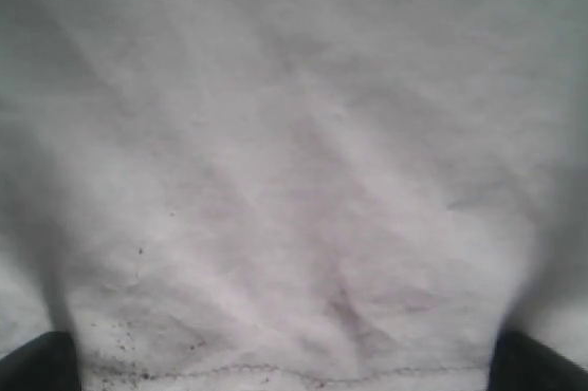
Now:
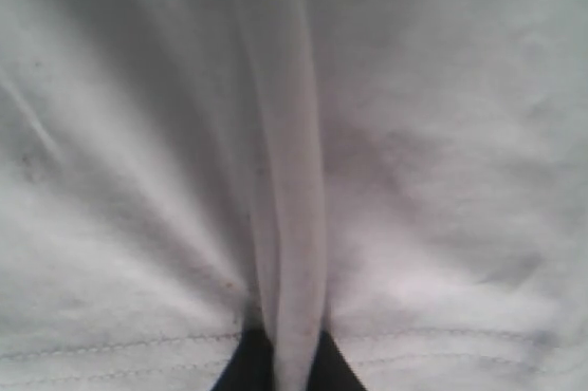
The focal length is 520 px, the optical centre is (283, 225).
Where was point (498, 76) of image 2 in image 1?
out of view
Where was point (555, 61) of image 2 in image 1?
out of view
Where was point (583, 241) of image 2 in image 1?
out of view
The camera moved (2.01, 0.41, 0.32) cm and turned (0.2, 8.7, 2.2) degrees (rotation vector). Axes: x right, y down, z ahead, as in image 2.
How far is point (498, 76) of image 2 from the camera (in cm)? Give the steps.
Same point in image 1: out of view, so can't triangulate
Depth by eye ~ 9.5 cm
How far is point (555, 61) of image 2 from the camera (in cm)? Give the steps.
Same point in image 1: out of view, so can't triangulate
Depth by eye ~ 9.4 cm
